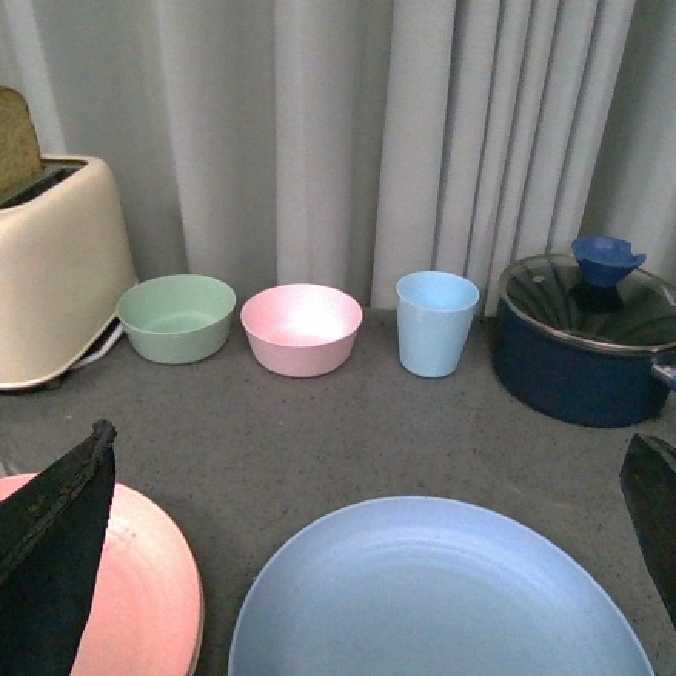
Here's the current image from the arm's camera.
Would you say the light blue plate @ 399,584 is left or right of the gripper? Right.
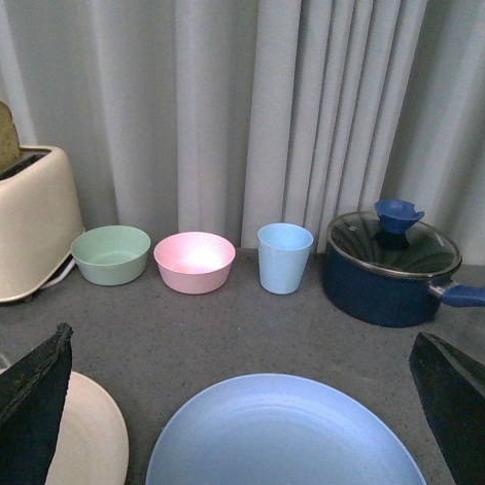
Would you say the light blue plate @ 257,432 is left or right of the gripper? Right.
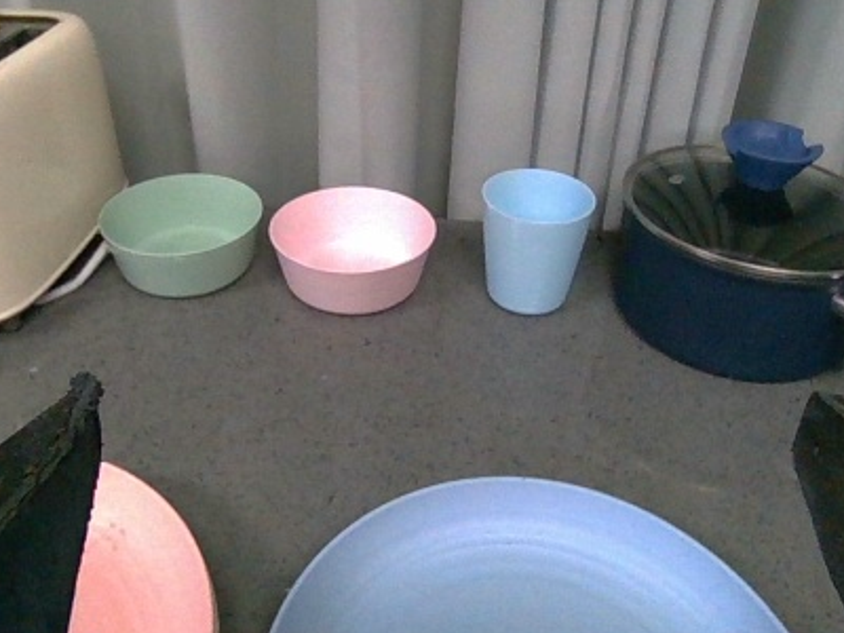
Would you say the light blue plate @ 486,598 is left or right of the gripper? Right.
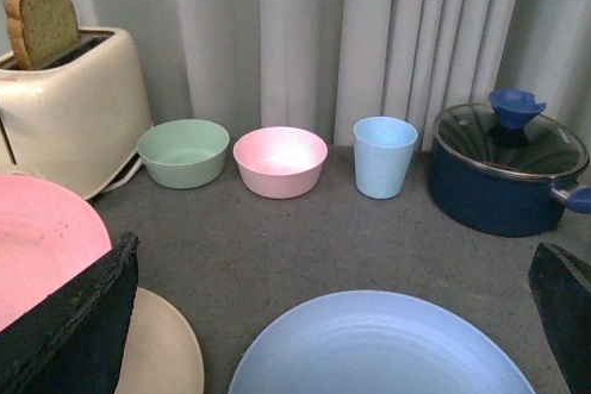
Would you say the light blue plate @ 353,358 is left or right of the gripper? Right.
